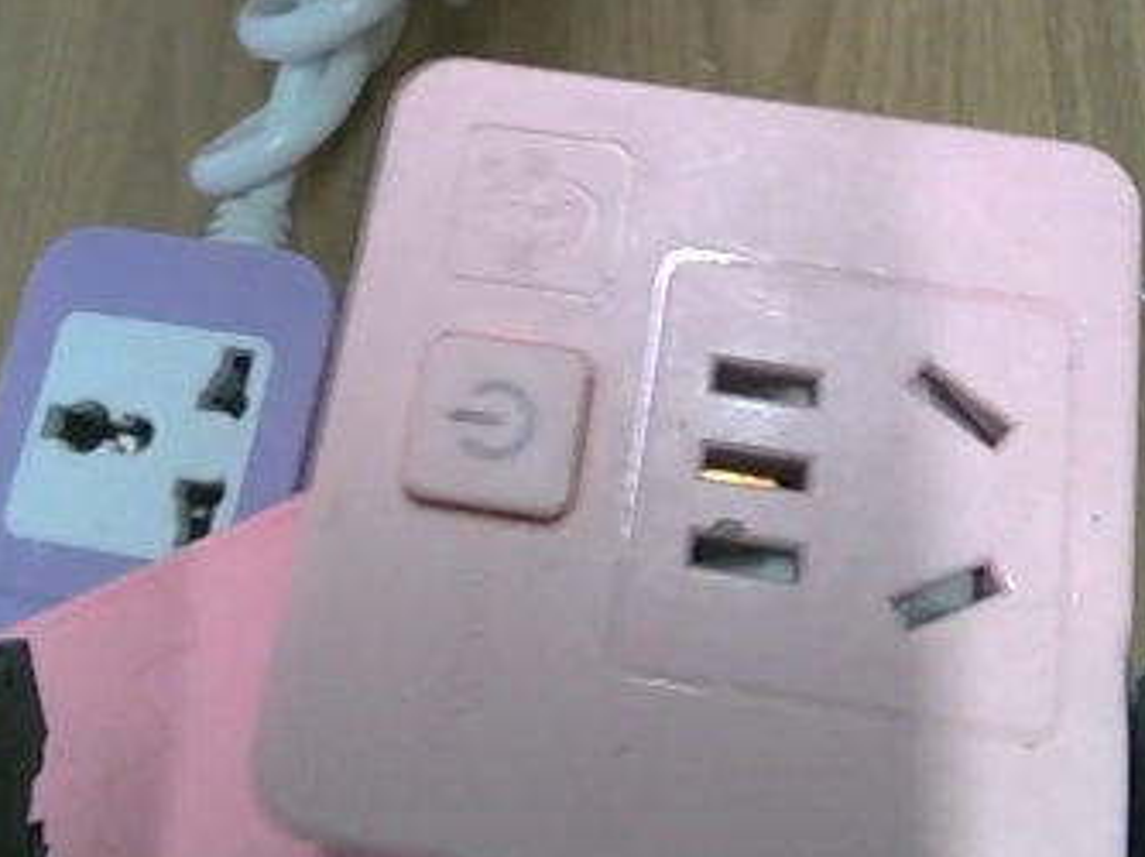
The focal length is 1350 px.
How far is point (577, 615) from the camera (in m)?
0.093
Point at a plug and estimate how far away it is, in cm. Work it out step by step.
Location: (728, 457)
Endpoints: (322, 451), (1129, 567)
Apparent span = sqrt((1129 - 322)^2 + (567 - 451)^2) = 815 px
Real span ≈ 5.7 cm
Depth = focal length * real span / apparent span = 1350 * 5.7 / 815 = 9.4 cm
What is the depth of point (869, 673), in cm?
9.1
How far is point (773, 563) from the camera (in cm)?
9.4
